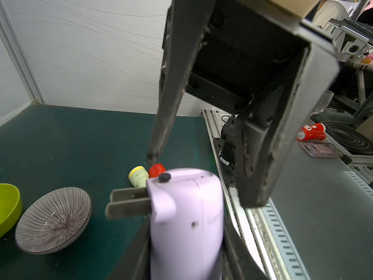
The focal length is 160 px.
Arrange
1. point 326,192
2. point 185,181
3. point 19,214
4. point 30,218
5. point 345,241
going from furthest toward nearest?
point 326,192
point 345,241
point 19,214
point 30,218
point 185,181

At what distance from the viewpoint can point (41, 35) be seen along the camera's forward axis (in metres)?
0.549

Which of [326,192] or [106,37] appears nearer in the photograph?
[326,192]

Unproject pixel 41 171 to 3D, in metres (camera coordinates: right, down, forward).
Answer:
(-0.382, 0.078, 0.412)

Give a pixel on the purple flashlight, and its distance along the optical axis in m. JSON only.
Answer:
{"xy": [185, 218], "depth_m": 0.069}

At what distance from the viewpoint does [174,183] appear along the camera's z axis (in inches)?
2.96

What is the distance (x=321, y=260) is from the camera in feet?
1.114

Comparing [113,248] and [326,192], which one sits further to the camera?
[326,192]

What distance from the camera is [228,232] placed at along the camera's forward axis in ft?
0.258

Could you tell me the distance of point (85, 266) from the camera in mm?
286

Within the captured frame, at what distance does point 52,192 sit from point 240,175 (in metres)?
0.380

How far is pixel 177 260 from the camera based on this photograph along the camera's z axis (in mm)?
70

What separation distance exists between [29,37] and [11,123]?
296 mm

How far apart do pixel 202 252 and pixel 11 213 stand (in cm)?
40.3

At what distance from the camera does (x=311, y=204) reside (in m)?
0.439

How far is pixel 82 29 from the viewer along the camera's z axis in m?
0.544

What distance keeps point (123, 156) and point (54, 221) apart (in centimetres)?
21.2

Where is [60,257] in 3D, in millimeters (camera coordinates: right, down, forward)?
(-230, 200, 291)
